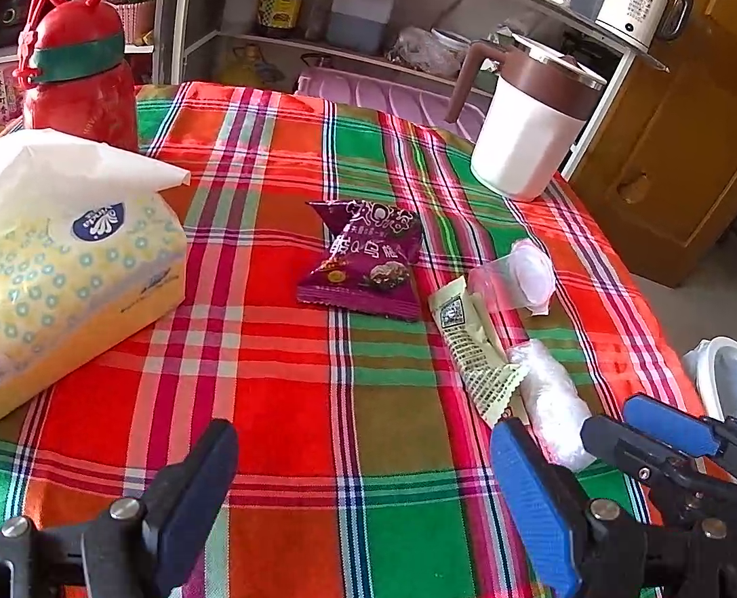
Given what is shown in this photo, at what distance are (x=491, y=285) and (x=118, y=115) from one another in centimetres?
24.7

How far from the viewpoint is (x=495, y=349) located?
0.207 meters

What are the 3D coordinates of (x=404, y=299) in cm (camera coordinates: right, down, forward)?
(1.8, 0.0, 21.3)

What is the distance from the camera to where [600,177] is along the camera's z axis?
110.8cm

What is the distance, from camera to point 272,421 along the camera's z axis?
16.1cm

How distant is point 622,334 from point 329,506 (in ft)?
0.782

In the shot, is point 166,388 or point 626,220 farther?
point 626,220

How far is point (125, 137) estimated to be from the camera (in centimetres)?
21.5

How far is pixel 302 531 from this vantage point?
135mm

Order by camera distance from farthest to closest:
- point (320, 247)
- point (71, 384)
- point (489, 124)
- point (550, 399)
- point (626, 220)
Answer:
point (626, 220)
point (489, 124)
point (320, 247)
point (550, 399)
point (71, 384)

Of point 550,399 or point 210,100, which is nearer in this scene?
point 550,399

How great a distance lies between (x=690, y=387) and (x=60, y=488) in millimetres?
386

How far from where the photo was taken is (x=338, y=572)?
0.128 meters

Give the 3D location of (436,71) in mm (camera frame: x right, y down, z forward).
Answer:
(188, -626, 1015)

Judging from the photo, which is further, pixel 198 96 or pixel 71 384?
pixel 198 96

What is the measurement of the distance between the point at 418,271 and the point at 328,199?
8.1cm

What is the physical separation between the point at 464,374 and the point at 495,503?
0.205 feet

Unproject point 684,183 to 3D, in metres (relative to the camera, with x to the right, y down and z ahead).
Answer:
(1.071, -0.401, 1.080)

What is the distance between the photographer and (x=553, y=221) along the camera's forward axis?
0.344m

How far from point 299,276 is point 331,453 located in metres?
0.096

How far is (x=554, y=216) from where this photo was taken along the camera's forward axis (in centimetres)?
35.0

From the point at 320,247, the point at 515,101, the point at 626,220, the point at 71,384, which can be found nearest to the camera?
the point at 71,384

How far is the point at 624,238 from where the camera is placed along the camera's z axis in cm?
125.9
